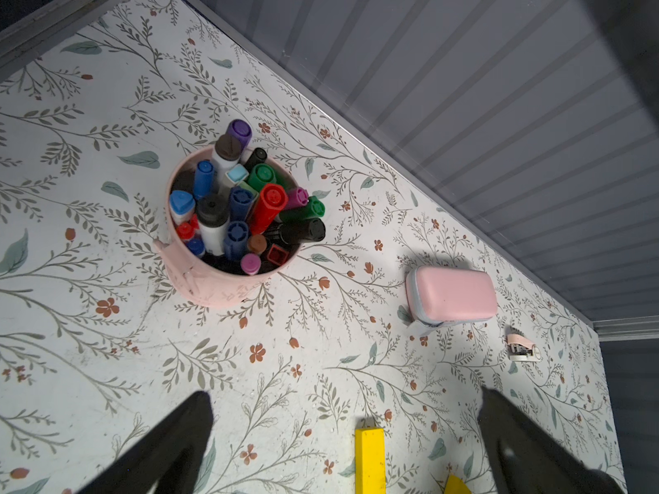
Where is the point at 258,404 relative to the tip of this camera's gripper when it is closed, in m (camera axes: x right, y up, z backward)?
(-0.070, -0.086, -0.165)

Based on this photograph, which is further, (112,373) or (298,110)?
(298,110)

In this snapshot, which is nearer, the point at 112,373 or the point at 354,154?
the point at 112,373

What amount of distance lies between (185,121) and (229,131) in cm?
18.0

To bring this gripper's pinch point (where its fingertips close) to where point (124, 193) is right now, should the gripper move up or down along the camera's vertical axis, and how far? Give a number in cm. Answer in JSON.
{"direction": "up", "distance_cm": 9.6}

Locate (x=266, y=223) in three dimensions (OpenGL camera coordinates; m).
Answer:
(-0.039, 0.014, -0.178)

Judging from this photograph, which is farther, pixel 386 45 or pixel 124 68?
pixel 386 45

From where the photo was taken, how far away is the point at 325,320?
1.045 ft

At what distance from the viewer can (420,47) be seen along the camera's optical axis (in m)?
0.35

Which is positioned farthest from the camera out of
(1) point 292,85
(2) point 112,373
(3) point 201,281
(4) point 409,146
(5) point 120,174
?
(4) point 409,146

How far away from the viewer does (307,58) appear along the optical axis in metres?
0.41

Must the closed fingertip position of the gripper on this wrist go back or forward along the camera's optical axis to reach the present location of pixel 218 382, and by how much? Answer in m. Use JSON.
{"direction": "forward", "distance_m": 0.156}

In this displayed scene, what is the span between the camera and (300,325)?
302 millimetres

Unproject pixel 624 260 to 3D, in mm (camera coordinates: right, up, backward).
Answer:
(589, -26, -518)

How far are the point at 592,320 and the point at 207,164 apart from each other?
39.14 inches

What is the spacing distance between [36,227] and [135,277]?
0.243 feet

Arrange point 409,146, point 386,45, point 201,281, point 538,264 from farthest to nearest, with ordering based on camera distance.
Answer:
point 538,264, point 409,146, point 386,45, point 201,281

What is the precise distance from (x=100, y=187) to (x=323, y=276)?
0.23 m

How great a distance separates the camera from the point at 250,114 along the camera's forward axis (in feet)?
1.16

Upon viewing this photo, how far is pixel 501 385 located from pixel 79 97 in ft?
2.07

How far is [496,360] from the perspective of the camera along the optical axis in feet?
1.46

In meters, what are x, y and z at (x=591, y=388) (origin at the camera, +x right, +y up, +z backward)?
(0.576, -0.291, -0.574)

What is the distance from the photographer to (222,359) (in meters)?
0.26

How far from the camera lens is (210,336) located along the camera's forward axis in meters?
0.26

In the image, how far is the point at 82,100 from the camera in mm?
266

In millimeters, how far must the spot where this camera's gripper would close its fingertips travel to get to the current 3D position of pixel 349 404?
235

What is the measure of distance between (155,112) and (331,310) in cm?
27.3
